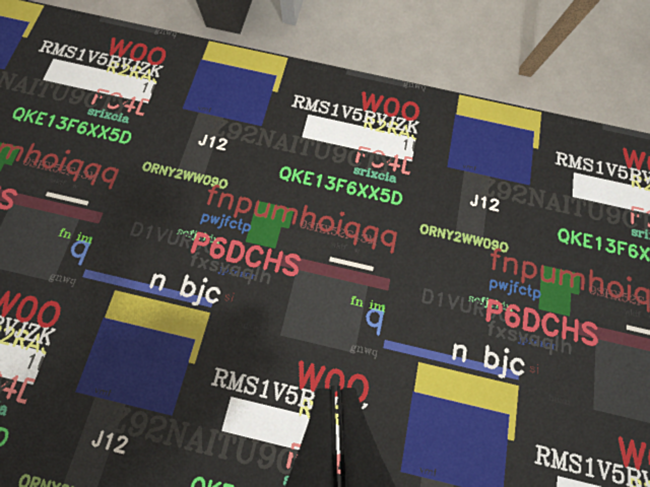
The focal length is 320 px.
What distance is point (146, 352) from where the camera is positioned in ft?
0.74

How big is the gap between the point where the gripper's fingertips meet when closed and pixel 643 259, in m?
0.29

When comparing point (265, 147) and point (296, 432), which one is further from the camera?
point (265, 147)

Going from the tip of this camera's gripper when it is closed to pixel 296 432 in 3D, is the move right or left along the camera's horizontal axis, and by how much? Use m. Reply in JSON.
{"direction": "left", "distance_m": 0.024}

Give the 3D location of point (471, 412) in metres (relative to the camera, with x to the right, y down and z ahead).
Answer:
(0.103, 0.119, 0.223)

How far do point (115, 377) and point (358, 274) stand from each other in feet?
0.61

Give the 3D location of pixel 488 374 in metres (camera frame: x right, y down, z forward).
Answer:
(0.118, 0.095, 0.228)

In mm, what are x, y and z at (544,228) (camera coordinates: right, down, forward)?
(177, -12, 254)

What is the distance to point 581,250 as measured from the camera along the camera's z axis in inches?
9.89

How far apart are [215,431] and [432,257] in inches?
7.87

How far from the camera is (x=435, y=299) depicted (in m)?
0.24

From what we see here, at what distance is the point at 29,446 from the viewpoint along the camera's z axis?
21.1cm

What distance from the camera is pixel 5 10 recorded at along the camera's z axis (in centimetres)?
28.7

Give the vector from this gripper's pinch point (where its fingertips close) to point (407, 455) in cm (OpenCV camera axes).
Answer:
(5.2, 8.6, 9.8)

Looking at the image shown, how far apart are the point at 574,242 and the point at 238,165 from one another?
278 millimetres

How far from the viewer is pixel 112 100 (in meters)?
0.27

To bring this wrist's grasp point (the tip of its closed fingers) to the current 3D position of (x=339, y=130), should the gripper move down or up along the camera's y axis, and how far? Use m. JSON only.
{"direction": "up", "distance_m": 0.155}

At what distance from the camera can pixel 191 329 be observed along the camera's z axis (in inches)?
9.06

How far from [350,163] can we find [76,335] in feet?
0.80

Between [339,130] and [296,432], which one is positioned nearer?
[296,432]

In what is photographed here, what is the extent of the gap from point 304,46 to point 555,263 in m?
1.26

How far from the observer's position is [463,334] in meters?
0.23

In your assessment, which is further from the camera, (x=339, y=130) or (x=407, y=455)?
(x=339, y=130)

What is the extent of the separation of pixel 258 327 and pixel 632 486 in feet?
0.91

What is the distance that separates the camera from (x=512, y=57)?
4.028 ft
